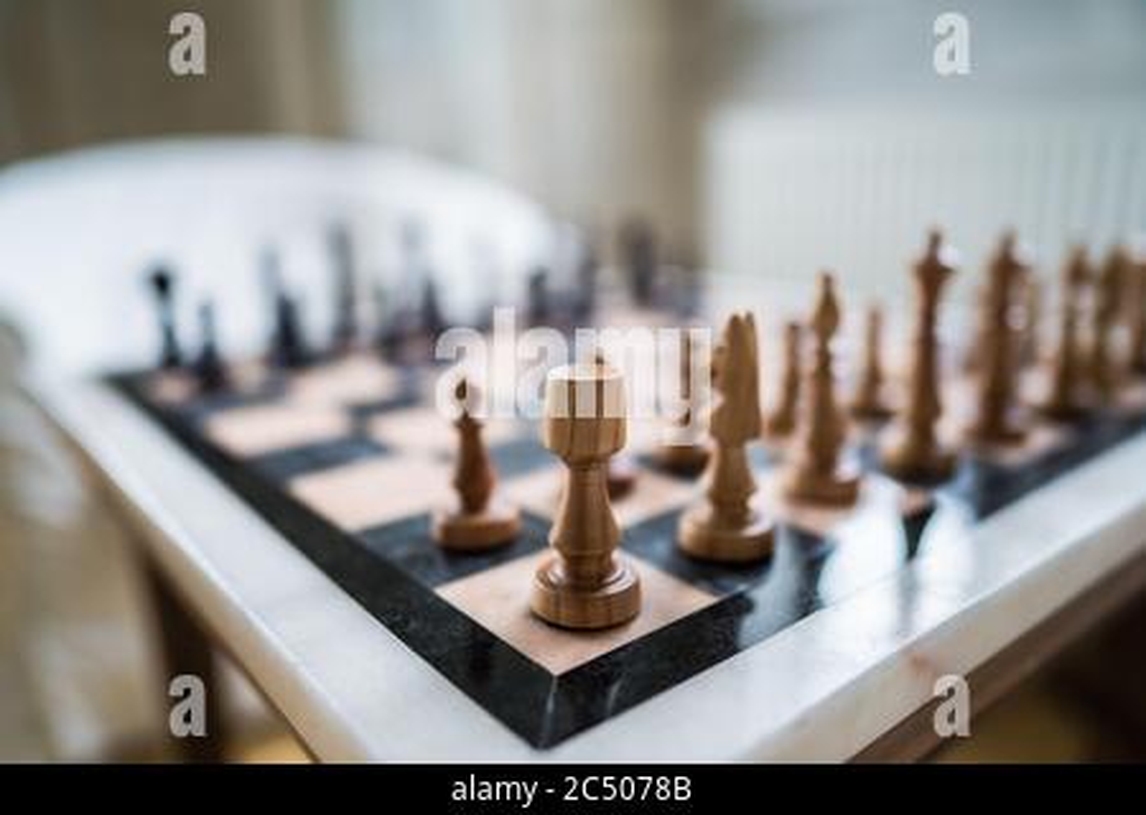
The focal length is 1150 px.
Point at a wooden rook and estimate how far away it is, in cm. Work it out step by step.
Pixel: (584, 505)
Endpoints: (584, 365), (587, 627)
Size in the image = sqrt((587 - 584)**2 + (627 - 365)**2) = 262 px
True size ~ 6.1 cm
Distance = focal length * true size / size in the image = 1150 * 6.1 / 262 = 26.8 cm
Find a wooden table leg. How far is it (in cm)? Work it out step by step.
Pixel: (187, 663)
Endpoints: (146, 556), (212, 760)
Size in the image = sqrt((212 - 146)**2 + (760 - 556)**2) = 214 px
True size ~ 8.2 cm
Distance = focal length * true size / size in the image = 1150 * 8.2 / 214 = 44.1 cm
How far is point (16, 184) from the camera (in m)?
0.608
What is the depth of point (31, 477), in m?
0.451
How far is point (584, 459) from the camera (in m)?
0.263
